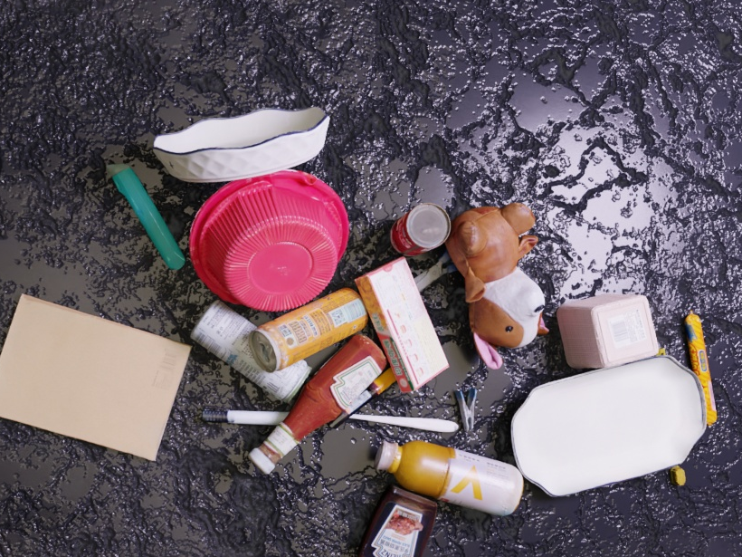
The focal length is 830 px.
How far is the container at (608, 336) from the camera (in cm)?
107.8
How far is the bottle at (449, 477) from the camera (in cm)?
106.2
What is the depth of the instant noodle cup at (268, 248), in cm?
97.5
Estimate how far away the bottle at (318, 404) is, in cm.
102.6
